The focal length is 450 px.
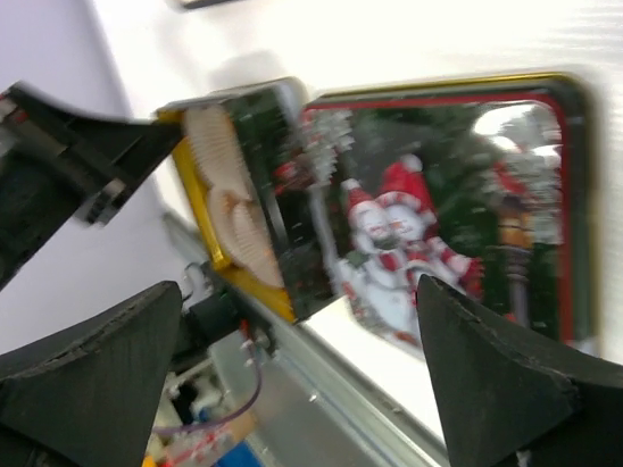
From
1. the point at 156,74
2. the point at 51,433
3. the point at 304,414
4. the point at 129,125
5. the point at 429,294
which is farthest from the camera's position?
the point at 304,414

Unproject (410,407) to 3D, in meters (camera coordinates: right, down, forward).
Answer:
(0.078, 0.136, 0.350)

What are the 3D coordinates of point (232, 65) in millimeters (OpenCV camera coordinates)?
(-63, -134, 357)

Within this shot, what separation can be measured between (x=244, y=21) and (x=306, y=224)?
0.149 meters

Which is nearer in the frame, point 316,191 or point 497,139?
point 497,139

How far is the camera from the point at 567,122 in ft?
0.476

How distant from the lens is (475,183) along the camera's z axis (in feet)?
0.603

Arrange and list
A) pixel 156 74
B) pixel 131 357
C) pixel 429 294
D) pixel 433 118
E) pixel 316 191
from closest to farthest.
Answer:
pixel 131 357 < pixel 429 294 < pixel 433 118 < pixel 316 191 < pixel 156 74

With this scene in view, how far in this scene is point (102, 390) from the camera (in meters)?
0.095

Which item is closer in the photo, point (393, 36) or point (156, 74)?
point (393, 36)

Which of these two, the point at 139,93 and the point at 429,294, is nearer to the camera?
the point at 429,294

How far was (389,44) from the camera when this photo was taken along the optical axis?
21.2 centimetres

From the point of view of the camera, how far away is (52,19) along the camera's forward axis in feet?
2.106

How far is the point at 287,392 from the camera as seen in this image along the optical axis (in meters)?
0.644

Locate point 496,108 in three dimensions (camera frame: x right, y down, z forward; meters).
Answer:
(0.067, -0.046, 0.162)

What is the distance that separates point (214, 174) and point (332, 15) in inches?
7.44

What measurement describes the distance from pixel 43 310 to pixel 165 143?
60.6 cm

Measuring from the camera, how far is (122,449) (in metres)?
0.104

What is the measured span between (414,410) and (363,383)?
88mm

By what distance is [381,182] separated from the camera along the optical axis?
23.5 cm

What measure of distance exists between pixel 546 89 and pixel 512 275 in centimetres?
7.7

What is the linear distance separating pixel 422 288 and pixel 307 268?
17.9 cm

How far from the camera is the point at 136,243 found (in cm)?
83.3
